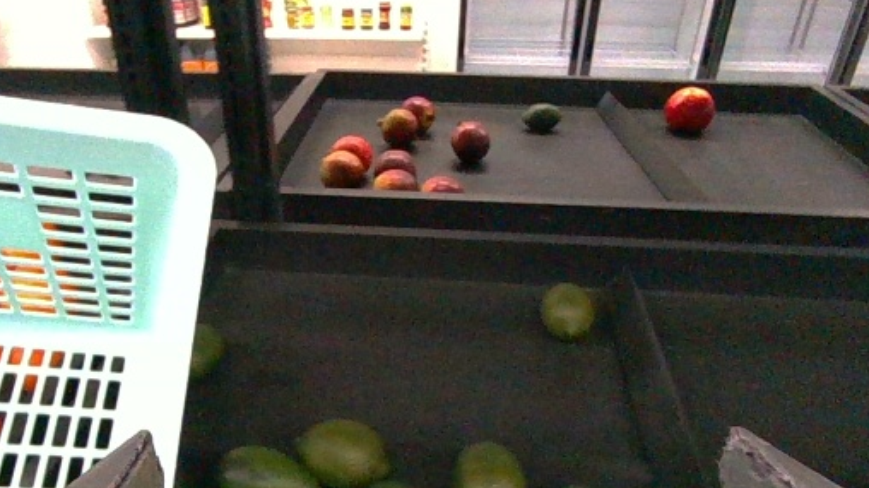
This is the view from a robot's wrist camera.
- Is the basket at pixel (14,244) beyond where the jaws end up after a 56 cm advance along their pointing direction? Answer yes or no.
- No
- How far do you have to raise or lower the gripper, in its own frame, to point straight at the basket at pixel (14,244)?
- Down 10.8 cm
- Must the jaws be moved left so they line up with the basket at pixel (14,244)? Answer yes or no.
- Yes
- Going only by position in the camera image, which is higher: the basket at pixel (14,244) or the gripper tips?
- The basket at pixel (14,244)
